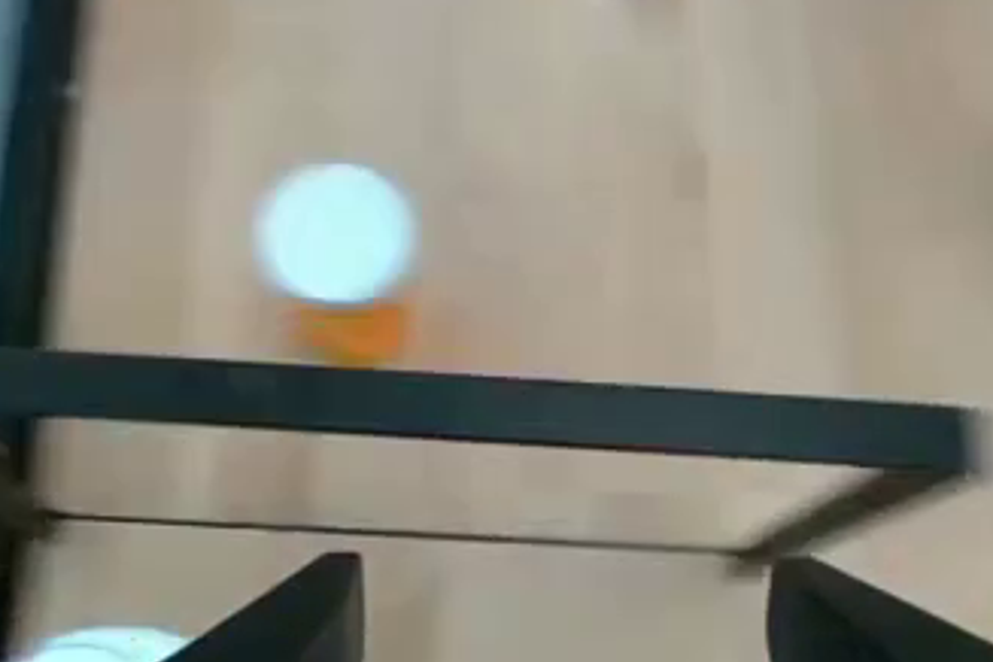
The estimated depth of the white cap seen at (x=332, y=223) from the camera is 29 centimetres.
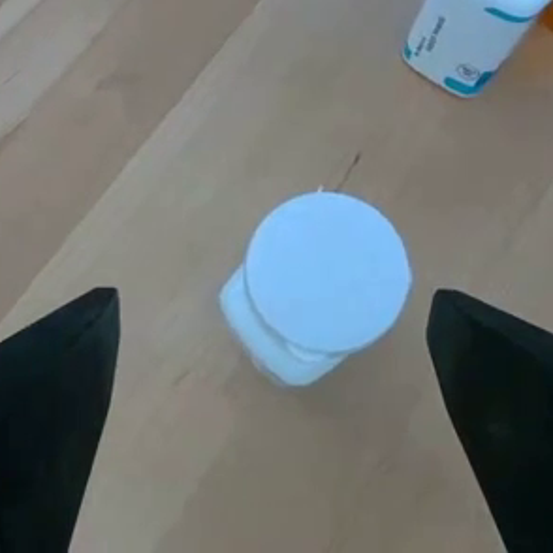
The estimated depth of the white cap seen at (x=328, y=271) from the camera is 15 centimetres.
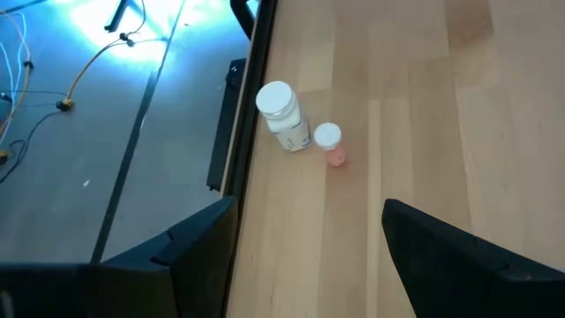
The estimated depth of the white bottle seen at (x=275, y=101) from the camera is 29 centimetres.
